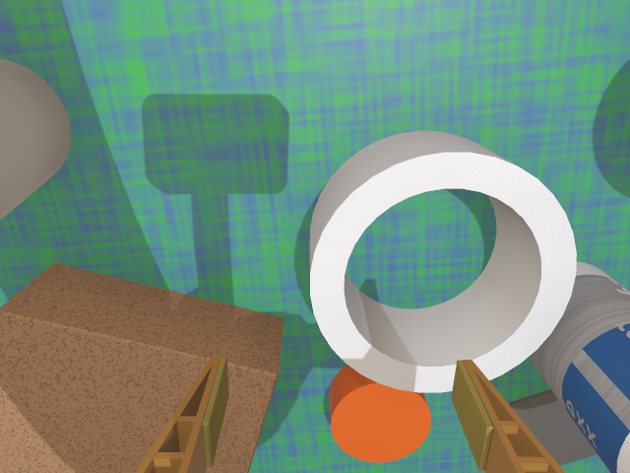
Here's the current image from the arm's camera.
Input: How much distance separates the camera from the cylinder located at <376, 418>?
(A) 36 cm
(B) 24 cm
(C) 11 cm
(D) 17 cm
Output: (B)
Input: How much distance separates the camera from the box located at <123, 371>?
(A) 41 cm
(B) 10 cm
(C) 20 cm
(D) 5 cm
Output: (C)
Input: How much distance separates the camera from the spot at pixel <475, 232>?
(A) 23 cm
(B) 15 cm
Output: (A)
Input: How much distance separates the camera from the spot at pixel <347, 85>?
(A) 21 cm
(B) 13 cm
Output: (A)
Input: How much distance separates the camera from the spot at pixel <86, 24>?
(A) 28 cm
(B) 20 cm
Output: (B)
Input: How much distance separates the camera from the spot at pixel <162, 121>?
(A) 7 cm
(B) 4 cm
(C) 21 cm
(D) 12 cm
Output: (C)
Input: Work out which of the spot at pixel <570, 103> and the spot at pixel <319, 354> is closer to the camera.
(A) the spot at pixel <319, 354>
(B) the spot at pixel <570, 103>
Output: (B)
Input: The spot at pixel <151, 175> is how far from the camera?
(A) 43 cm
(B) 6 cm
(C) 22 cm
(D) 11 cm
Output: (C)
